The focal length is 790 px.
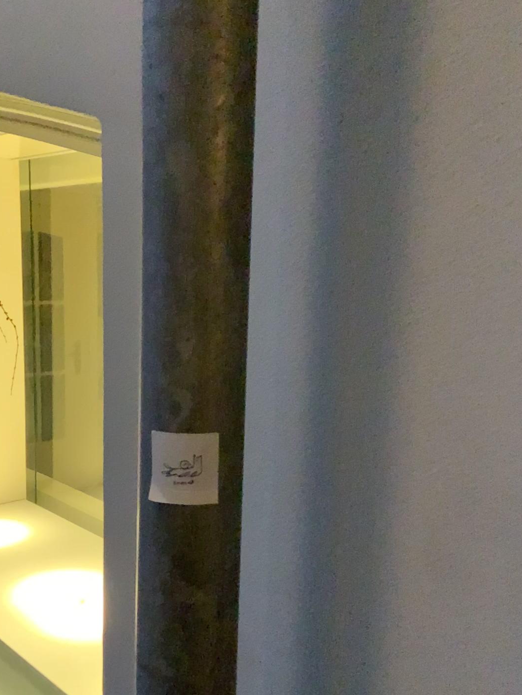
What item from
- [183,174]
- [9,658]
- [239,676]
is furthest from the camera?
[9,658]

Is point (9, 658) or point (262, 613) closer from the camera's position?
point (262, 613)

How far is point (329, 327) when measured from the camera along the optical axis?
0.63 metres

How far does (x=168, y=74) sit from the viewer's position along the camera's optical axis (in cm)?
51

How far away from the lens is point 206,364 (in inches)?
20.4

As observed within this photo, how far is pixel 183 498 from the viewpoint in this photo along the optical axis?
1.74ft

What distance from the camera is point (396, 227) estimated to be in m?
0.58

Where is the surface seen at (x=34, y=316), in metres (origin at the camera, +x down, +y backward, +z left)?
(-0.09, -2.21, 0.64)

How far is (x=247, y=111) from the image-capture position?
67 cm

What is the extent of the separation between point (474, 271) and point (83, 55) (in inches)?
21.3

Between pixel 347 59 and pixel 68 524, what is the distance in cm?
193

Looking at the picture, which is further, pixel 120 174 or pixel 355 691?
pixel 120 174

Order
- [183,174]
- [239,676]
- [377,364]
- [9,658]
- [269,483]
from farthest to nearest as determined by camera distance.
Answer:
1. [9,658]
2. [239,676]
3. [269,483]
4. [377,364]
5. [183,174]

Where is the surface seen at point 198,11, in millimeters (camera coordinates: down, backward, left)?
(-209, -498, 39)

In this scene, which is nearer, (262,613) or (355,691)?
(355,691)

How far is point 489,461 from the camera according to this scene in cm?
53

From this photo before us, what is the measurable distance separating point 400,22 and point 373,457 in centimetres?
31

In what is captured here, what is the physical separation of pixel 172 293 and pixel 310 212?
164 millimetres

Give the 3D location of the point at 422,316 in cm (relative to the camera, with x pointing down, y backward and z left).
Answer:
(-2, -56, -11)

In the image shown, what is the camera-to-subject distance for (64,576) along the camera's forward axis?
1881mm

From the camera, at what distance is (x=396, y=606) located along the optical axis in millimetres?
592

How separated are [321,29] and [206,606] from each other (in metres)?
0.44

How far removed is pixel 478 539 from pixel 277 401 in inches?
8.1
